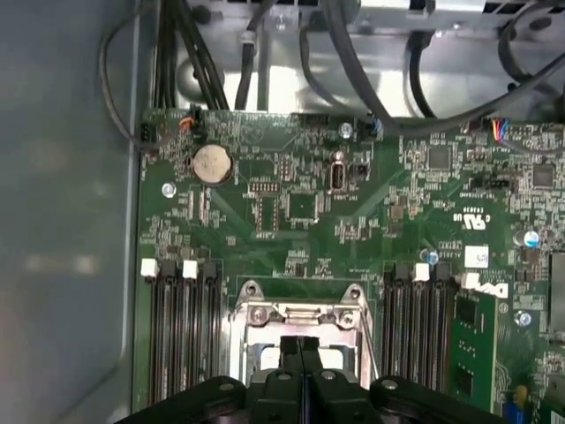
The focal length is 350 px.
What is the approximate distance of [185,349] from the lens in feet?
0.61

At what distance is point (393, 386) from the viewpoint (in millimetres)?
105

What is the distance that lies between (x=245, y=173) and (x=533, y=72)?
0.593ft

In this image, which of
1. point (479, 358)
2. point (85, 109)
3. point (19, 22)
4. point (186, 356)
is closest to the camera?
point (19, 22)

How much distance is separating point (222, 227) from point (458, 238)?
0.421 ft

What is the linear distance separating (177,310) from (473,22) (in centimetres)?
18.0

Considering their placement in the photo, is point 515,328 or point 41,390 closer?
point 41,390

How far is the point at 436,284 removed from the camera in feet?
0.59

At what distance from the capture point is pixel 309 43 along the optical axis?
8.04 inches

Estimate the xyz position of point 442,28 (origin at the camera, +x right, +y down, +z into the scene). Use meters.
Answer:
(0.056, -0.064, 0.119)

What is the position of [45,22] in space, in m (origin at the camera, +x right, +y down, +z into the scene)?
(-0.077, -0.063, 0.113)

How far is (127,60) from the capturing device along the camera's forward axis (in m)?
0.17

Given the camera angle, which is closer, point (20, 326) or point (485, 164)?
point (20, 326)

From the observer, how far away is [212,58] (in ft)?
0.68

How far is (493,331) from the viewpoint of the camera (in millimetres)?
155

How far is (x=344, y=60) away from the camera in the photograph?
13.4cm

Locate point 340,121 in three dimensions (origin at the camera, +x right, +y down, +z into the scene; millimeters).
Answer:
(33, -51, 190)

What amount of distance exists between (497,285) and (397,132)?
0.10 m

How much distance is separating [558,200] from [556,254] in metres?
0.03

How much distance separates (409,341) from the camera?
18.7 cm

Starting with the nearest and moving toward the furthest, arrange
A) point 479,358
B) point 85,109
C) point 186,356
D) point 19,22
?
1. point 19,22
2. point 85,109
3. point 479,358
4. point 186,356

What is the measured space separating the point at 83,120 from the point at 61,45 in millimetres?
27

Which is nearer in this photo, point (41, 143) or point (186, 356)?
point (41, 143)
